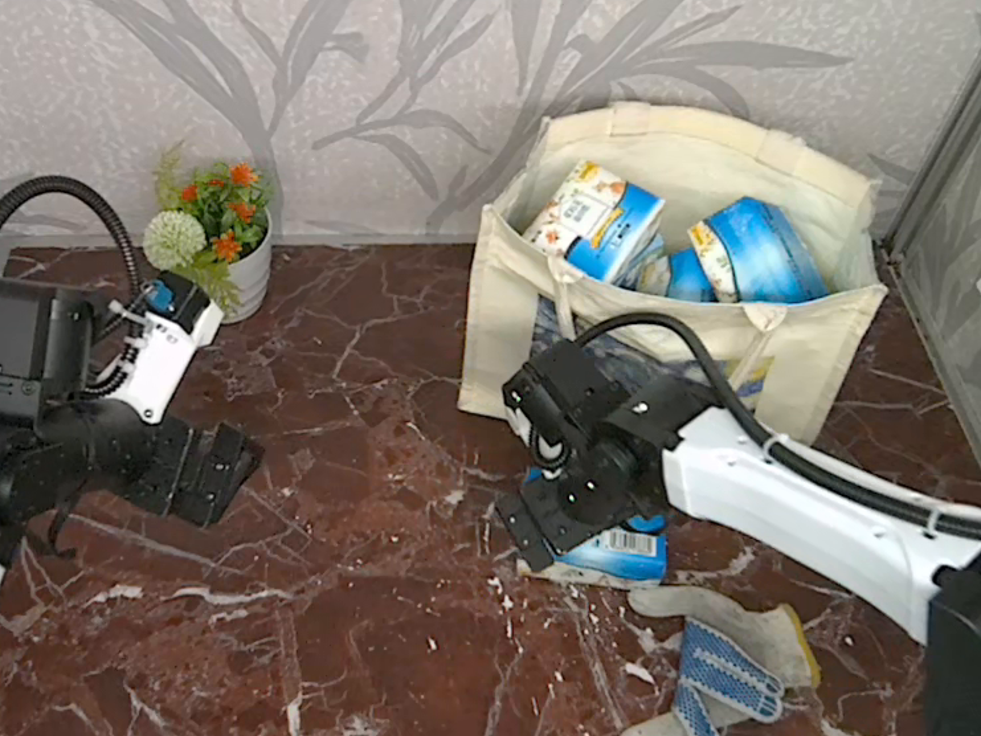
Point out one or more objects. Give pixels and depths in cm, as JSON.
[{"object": "artificial green flower plant", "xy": [205, 224], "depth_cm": 105.5}, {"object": "beige blue striped glove", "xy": [747, 661], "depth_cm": 87.1}]
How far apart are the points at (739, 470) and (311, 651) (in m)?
0.477
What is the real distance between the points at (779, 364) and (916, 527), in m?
0.371
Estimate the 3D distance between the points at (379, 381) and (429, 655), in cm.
31.9
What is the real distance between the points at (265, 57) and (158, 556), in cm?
54.3
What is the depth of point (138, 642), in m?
0.906
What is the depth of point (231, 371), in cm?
110.7
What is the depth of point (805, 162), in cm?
92.4
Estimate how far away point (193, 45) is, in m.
1.059
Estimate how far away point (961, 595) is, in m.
0.464
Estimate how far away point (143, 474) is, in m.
0.622
